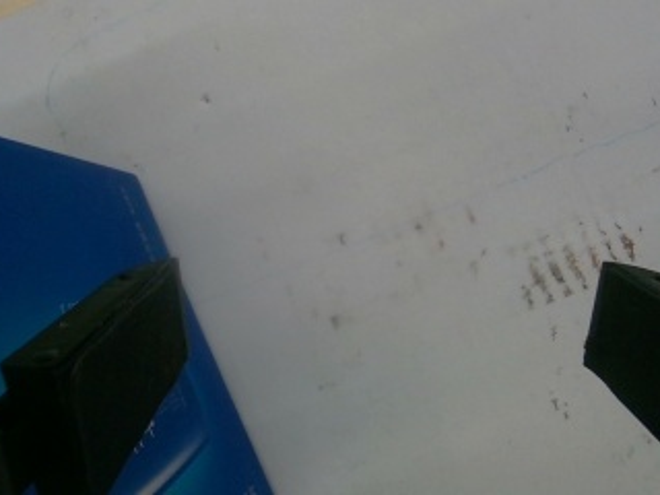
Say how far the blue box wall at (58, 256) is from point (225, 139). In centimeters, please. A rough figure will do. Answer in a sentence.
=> It comes to 13 centimeters.
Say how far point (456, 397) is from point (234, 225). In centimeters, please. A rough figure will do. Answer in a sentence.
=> It comes to 18 centimeters.
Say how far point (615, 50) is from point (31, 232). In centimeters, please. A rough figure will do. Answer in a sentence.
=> It comes to 31 centimeters.
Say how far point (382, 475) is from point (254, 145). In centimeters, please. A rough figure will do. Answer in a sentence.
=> It comes to 22 centimeters.
